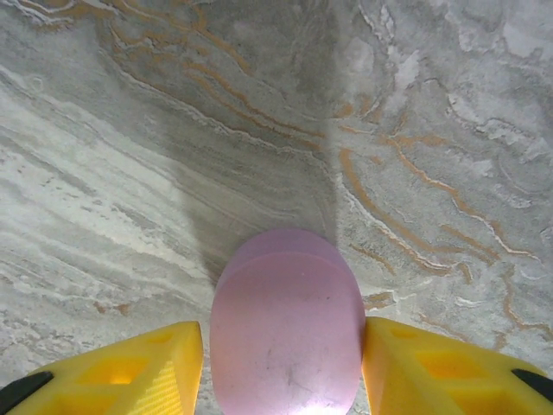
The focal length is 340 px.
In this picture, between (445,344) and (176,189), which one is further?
(176,189)

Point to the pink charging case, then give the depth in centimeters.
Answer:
(287,320), 8.1 centimeters

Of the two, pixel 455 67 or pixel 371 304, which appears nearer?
pixel 455 67

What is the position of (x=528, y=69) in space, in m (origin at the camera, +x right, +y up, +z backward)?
(0.068, 0.038, -0.091)

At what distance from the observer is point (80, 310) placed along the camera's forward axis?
0.367 ft

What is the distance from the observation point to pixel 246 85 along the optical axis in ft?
0.30

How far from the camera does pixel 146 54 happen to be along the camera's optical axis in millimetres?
90

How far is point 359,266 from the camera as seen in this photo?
0.11 m

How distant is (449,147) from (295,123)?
0.04 metres

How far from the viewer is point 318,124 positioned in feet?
0.31

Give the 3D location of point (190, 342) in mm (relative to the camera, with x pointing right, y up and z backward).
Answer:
(-22, -33, -83)

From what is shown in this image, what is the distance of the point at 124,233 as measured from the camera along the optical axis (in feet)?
0.34

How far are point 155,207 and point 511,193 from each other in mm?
107

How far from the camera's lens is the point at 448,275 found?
0.11 m

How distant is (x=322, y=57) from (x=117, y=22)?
0.181 feet

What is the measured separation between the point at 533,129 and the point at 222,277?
0.319 feet

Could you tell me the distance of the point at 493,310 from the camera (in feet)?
0.37
